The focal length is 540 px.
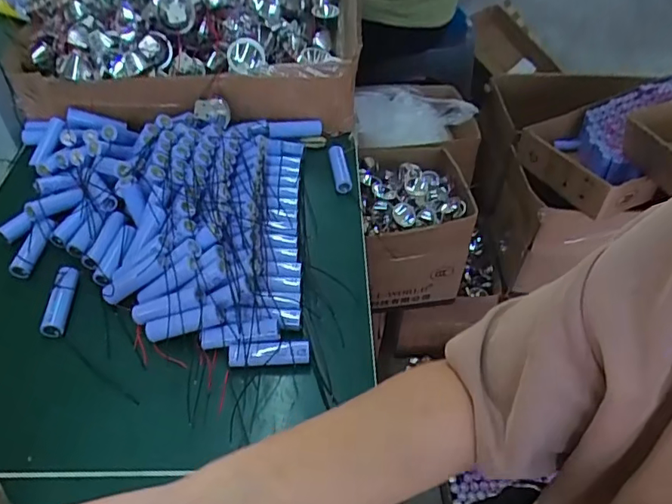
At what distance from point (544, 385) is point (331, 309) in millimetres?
212

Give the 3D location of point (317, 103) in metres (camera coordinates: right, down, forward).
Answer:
(-0.022, -0.173, 0.629)

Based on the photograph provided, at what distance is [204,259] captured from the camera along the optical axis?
0.459 metres

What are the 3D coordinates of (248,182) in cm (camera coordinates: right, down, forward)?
(-8.3, -6.6, 51.3)

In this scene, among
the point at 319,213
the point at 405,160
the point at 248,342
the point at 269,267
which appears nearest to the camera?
the point at 248,342

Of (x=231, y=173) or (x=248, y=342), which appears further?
(x=231, y=173)

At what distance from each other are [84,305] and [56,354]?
49mm

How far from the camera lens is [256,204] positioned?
49.8cm

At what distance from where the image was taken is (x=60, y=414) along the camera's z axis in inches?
16.47

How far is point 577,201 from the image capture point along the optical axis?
902mm

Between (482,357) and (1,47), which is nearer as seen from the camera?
(482,357)

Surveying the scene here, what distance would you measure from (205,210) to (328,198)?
0.478 ft

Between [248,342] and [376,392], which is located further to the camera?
[248,342]

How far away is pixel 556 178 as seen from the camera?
93.6cm

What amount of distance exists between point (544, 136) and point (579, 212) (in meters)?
0.171

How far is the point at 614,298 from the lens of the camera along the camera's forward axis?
239mm

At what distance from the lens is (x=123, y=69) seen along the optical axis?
60.0 cm

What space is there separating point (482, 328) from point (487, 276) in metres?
0.848

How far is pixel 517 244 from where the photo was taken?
4.086ft

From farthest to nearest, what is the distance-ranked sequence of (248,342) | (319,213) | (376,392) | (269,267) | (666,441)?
1. (319,213)
2. (269,267)
3. (248,342)
4. (376,392)
5. (666,441)

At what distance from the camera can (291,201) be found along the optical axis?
1.832 feet

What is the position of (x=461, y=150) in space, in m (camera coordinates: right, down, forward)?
(0.256, -0.207, 1.096)

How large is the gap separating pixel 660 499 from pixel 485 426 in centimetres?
10.7
